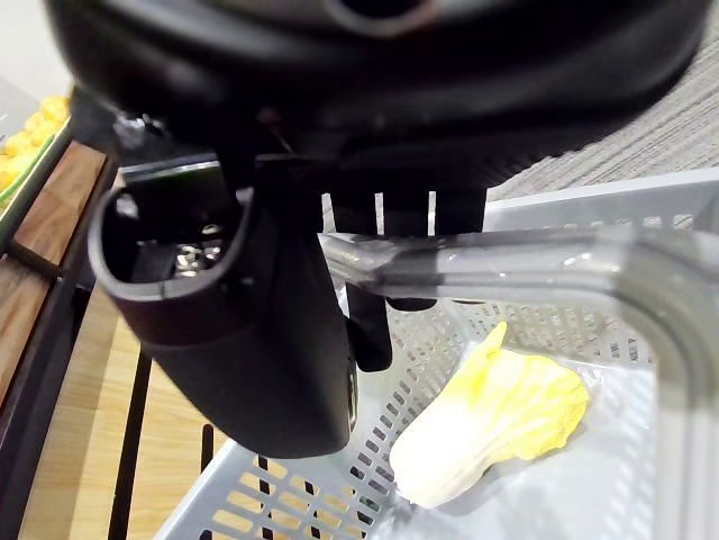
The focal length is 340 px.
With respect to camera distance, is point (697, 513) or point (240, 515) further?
point (240, 515)

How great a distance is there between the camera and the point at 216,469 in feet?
0.747

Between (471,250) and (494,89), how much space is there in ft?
0.098

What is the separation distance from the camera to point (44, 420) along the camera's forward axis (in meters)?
0.318

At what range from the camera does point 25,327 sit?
33.9 centimetres

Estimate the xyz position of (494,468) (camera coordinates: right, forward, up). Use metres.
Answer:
(0.110, 0.298, -0.168)

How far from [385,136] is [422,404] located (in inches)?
12.11

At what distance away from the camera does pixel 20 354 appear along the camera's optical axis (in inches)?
12.77

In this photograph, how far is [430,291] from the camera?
7.4cm

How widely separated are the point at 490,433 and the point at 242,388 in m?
0.270

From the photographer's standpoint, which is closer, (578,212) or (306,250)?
(306,250)

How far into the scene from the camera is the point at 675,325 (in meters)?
0.050

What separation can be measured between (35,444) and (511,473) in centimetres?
42.9

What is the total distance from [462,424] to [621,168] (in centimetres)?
69.9

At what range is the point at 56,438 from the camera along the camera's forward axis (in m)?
0.321

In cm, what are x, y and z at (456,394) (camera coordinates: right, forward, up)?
(7.7, 30.0, -10.5)

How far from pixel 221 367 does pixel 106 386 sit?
443mm

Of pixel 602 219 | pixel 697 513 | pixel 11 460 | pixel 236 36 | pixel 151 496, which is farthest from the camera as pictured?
pixel 151 496

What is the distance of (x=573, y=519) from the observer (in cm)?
26.5

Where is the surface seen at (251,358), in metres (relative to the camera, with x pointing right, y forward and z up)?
(-0.021, 0.061, -0.015)

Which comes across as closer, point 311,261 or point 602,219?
point 311,261

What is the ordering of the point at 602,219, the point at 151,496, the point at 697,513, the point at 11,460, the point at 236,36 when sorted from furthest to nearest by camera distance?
the point at 151,496 → the point at 11,460 → the point at 602,219 → the point at 697,513 → the point at 236,36

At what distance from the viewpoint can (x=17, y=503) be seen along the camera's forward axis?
0.267 meters
